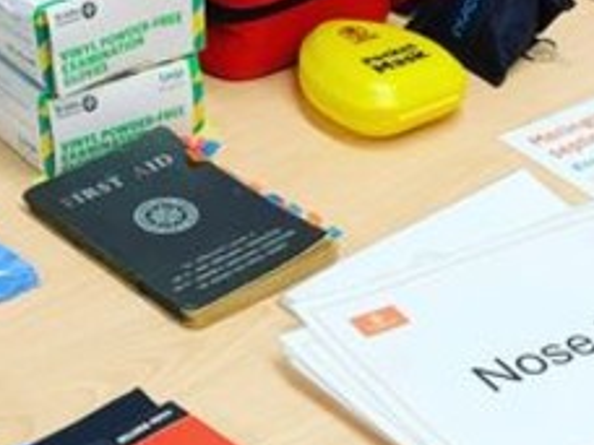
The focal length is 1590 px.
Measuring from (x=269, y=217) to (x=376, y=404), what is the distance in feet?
0.67

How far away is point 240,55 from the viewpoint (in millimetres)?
1283

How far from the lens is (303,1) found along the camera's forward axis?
1280 mm

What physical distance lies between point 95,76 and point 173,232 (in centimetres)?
13

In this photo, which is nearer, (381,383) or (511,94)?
(381,383)

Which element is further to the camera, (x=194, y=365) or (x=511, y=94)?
(x=511, y=94)

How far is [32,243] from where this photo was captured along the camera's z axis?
1.11m

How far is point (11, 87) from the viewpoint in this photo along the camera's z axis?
45.7 inches

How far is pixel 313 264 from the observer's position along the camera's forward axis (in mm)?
1075

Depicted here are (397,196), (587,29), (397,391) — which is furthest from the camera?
(587,29)

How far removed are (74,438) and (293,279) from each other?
0.68ft

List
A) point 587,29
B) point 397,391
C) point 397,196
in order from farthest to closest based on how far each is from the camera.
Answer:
point 587,29, point 397,196, point 397,391

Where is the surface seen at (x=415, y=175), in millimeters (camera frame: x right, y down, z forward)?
(88, -35, 1178)

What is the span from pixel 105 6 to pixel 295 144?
197mm

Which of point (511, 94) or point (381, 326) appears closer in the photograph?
point (381, 326)

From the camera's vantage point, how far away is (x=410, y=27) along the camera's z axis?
1336 mm

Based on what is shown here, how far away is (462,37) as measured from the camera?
130cm

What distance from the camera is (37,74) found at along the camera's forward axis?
1.11m

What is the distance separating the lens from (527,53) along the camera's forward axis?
1331mm

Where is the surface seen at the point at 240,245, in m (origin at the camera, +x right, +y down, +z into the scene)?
(-0.04, 0.02, 1.08)

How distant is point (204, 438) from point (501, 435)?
6.7 inches

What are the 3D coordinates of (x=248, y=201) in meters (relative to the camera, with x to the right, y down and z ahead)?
(-0.03, -0.01, 1.12)

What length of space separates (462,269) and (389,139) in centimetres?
21
